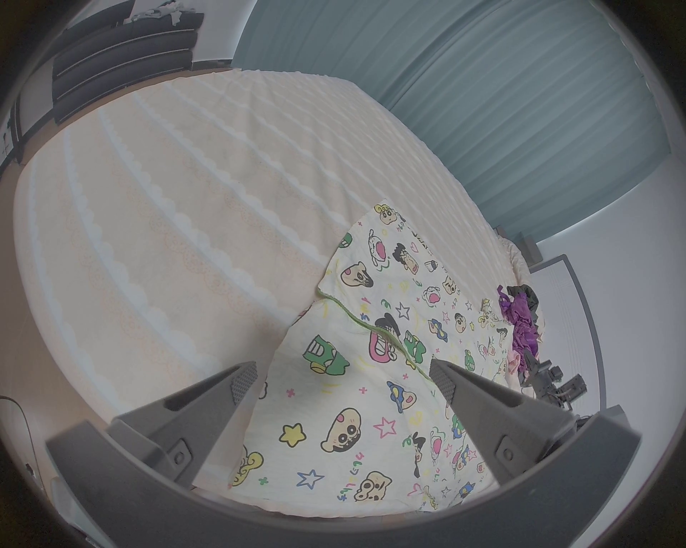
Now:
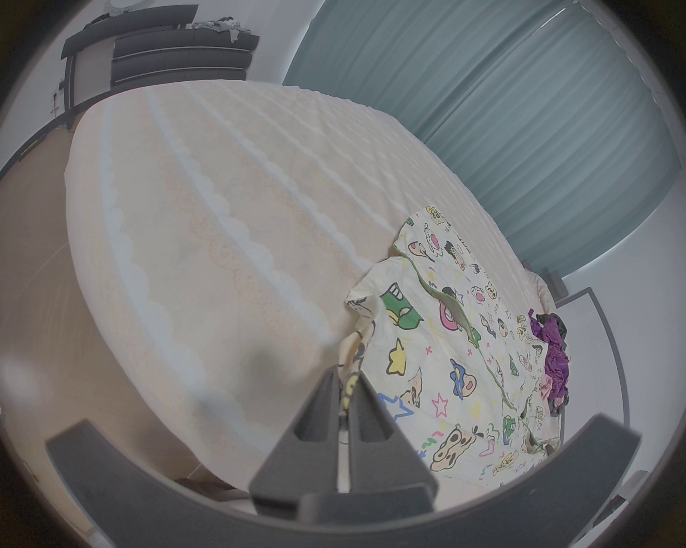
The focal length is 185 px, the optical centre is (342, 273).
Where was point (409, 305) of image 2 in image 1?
[334, 353]
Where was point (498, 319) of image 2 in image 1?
[456, 314]
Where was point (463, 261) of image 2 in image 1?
[416, 263]
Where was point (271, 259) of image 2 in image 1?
[193, 344]
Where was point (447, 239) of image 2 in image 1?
[399, 240]
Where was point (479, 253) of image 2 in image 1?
[441, 240]
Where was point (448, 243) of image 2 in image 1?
[399, 246]
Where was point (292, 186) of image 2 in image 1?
[203, 242]
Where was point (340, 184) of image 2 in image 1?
[261, 215]
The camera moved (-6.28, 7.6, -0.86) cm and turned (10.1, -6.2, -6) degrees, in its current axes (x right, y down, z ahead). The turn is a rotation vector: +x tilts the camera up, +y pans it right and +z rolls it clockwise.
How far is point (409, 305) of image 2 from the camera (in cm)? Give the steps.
In image 1: (334, 353)
Lens distortion: small
Corrected for the turn = (334, 353) rotated by (-10.1, 6.2, 6) degrees = (343, 395)
Shift in y = 395 − 305 = 90 px
Pixels from centre = 395 − 273 = 122 px
Depth = (focal length × move down − pixels from centre × move ahead) / shift = (185 × 7.6 − 122 × (-0.86)) / 90 = (1406 − (-104.92)) / 90 = 1510.92 / 90 = 16.8 cm
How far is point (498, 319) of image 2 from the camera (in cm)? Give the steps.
In image 1: (456, 314)
Lens distortion: too large to triangulate
Estimated depth ≈ 30.9 cm
